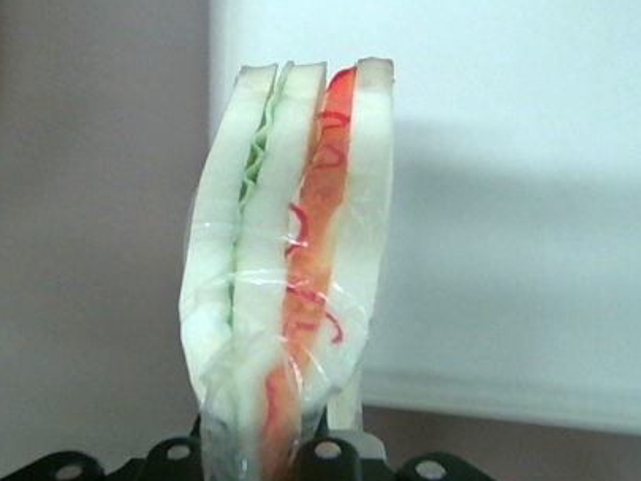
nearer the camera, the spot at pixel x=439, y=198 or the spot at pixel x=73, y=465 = spot at pixel x=73, y=465
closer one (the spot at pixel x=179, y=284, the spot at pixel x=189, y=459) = spot at pixel x=189, y=459
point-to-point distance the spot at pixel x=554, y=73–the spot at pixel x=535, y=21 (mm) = 29
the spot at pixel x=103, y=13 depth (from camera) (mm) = 333
